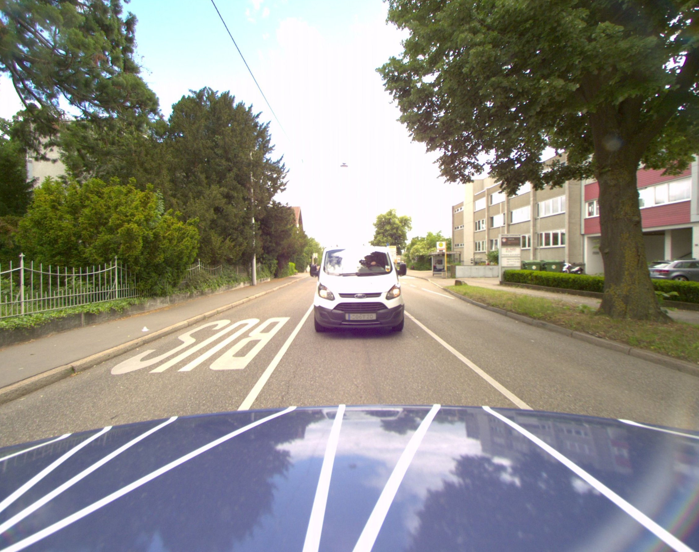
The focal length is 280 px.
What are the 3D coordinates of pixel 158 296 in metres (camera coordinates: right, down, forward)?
(-6.29, 0.67, 9.11)

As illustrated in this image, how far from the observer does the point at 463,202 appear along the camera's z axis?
162 feet

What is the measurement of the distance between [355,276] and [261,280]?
52.1 ft

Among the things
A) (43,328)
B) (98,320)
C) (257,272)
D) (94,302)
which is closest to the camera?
(43,328)

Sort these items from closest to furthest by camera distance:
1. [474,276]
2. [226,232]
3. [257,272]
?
1. [226,232]
2. [257,272]
3. [474,276]

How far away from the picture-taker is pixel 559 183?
813 centimetres

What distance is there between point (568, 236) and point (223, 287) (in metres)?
29.6

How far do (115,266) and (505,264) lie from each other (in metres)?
18.9

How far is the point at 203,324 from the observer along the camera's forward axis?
817 cm

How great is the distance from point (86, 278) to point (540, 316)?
12.3 metres

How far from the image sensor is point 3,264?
1010cm

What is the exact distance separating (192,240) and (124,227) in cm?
230

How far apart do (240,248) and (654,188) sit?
28.4 m

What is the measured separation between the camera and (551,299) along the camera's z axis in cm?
1200

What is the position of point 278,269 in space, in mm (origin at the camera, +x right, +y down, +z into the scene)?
(-6695, -668, 26197)

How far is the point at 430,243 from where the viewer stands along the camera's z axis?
6643cm

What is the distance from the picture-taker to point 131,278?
26.5 ft

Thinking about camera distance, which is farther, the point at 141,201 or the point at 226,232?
the point at 226,232

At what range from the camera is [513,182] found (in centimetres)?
877

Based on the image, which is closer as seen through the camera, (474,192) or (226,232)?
(226,232)

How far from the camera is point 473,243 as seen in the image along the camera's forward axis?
45809 millimetres

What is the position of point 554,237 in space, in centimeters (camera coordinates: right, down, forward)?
(2054, -396, 2854)

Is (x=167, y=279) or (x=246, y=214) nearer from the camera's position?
(x=167, y=279)
